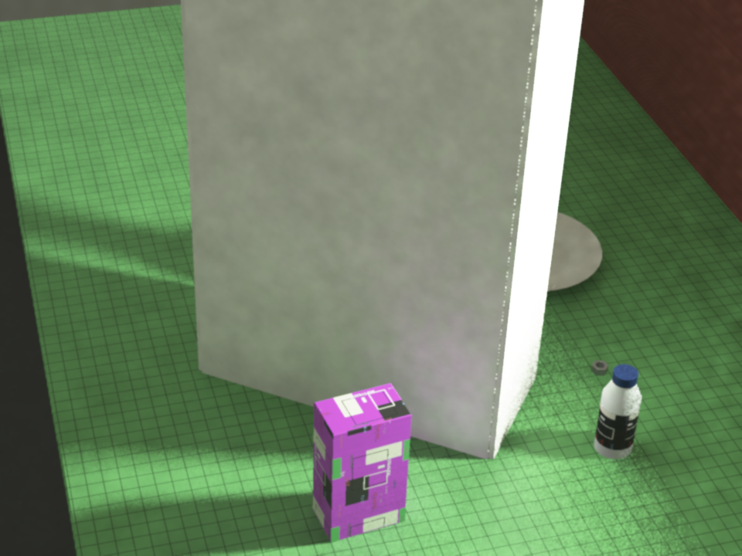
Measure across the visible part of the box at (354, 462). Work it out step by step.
True span: about 10.8 cm
Edge pixels: (313, 462), (408, 462)
Apparent span = 408 - 313 = 95 px
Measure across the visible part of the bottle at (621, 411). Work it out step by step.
True span: about 4.5 cm
Edge pixels: (600, 408), (637, 414)
Apparent span = sqrt((637 - 600)^2 + (414 - 408)^2) = 37 px
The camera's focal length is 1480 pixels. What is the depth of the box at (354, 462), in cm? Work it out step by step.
Distance from the camera = focal length * true span / apparent span = 1480 * 10.8 / 95 = 168.3 cm
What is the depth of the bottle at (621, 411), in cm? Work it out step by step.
Distance from the camera = focal length * true span / apparent span = 1480 * 4.5 / 37 = 180.0 cm
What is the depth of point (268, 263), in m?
1.78
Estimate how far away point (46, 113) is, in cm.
245.5
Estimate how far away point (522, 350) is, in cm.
180.7
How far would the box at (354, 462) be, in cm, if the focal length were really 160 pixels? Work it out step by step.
Distance from the camera = focal length * true span / apparent span = 160 * 10.8 / 95 = 18.2 cm
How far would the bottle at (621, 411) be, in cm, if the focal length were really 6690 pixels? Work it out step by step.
Distance from the camera = focal length * true span / apparent span = 6690 * 4.5 / 37 = 813.6 cm
